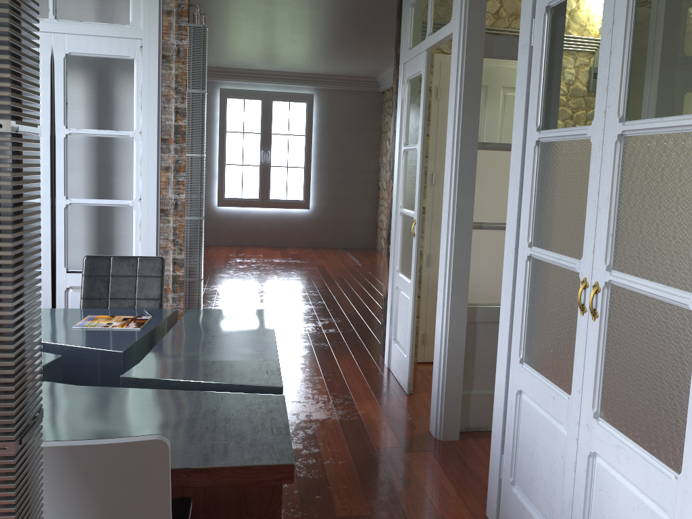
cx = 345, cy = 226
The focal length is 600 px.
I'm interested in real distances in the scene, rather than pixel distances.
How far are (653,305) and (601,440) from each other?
47cm

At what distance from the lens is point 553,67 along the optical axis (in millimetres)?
2133

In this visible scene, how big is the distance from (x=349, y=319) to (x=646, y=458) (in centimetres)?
421

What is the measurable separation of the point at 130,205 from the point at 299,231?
682 cm

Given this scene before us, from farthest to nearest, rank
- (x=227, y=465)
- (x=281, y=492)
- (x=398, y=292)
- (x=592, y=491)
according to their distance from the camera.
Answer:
1. (x=398, y=292)
2. (x=281, y=492)
3. (x=592, y=491)
4. (x=227, y=465)

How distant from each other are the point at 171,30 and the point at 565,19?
2503mm

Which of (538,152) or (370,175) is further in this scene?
(370,175)

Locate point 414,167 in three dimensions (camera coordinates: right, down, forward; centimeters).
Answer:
(45, -38, 389)

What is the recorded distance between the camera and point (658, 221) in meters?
1.57

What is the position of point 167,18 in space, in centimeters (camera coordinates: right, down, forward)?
(-110, -128, 368)

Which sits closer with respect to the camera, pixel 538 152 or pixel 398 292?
pixel 538 152

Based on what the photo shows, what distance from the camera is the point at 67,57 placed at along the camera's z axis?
395 cm

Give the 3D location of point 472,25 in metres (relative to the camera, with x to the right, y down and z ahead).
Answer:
(0.64, -1.02, 3.03)

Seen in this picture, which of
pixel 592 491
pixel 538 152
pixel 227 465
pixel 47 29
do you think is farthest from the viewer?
pixel 47 29

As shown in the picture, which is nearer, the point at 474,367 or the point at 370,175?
the point at 474,367

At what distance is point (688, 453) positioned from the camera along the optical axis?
4.66 feet

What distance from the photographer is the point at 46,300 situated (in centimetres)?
375

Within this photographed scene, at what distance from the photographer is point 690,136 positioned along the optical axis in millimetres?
1464

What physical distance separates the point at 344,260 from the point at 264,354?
682 cm

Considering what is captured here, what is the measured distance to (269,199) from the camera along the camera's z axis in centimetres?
1031

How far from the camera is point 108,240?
13.5 feet

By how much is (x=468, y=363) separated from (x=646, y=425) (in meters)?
1.77

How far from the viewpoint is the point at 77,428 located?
1.75m
